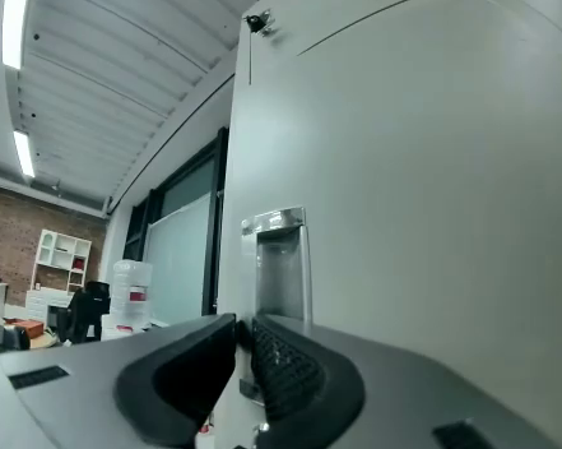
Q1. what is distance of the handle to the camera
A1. The handle sits about 4.8 in away.

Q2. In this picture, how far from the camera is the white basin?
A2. The camera can't see the white basin from here.

